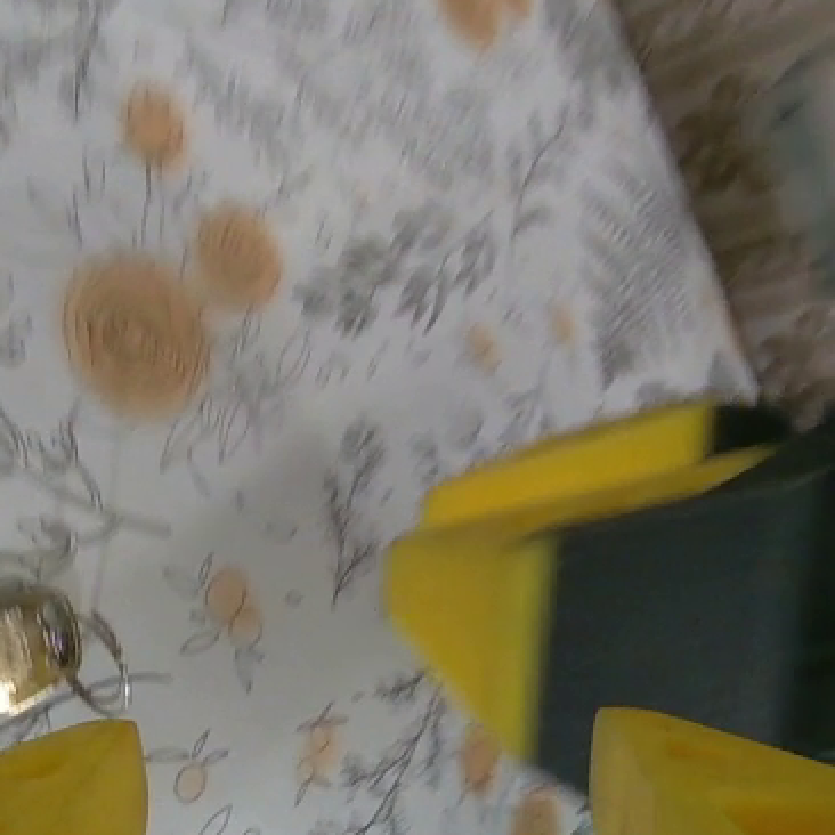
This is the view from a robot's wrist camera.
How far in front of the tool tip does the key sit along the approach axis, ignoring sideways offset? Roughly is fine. 70 millimeters
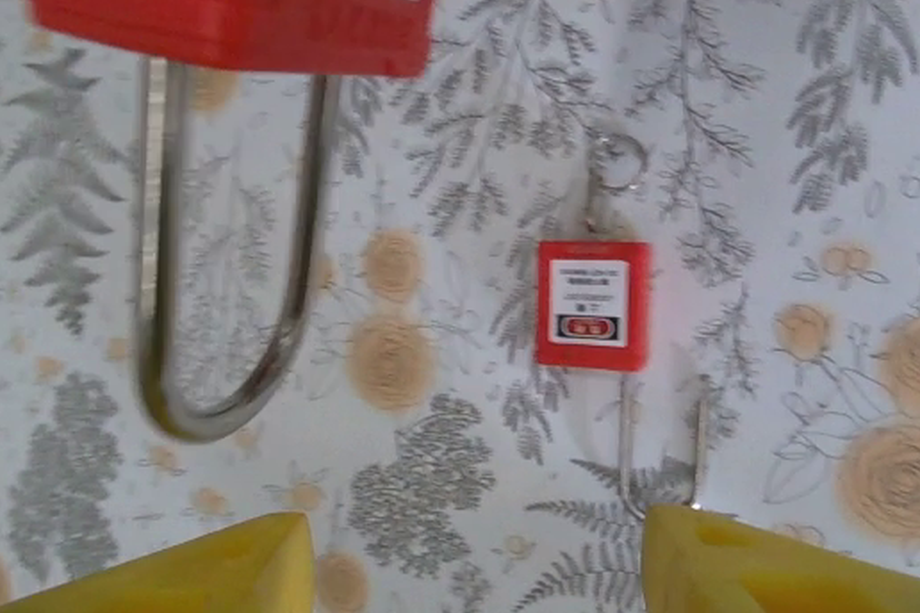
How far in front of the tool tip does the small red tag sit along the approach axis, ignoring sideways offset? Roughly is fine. 149 millimeters
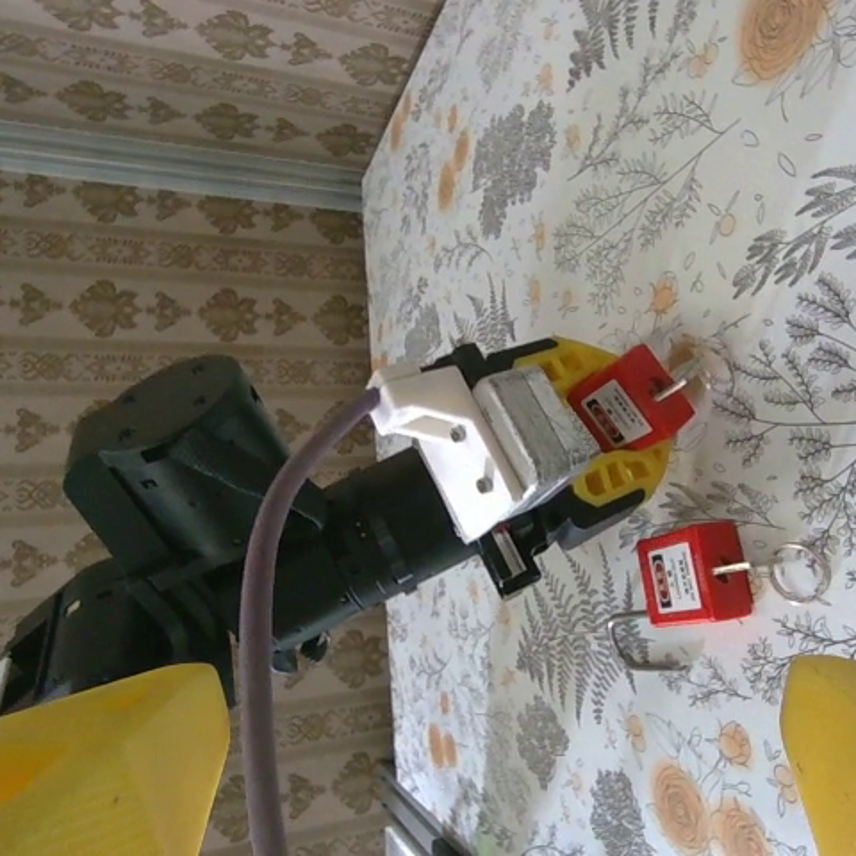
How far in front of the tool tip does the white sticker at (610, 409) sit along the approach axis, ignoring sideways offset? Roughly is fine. 202 millimeters
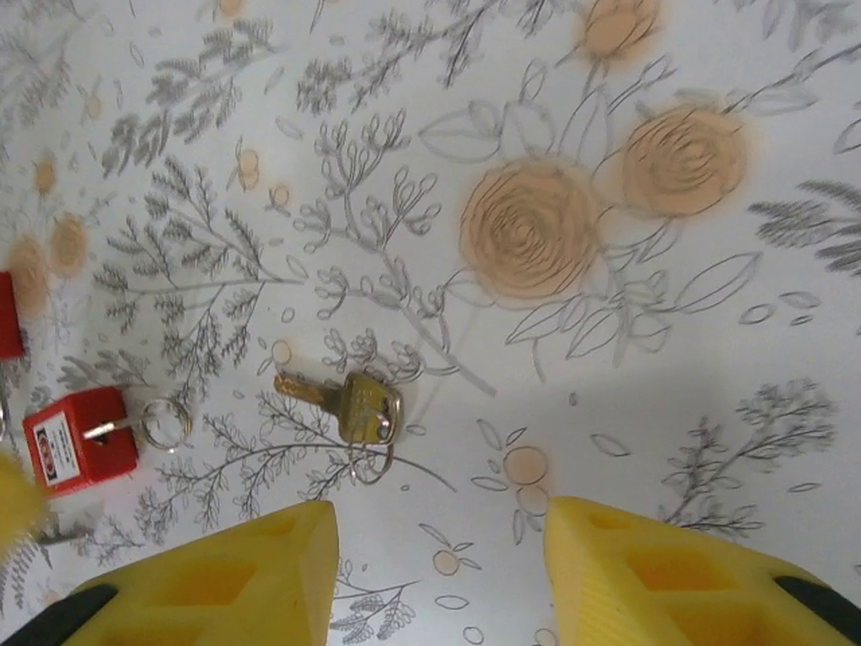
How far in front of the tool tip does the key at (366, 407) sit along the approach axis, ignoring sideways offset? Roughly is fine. 73 millimeters
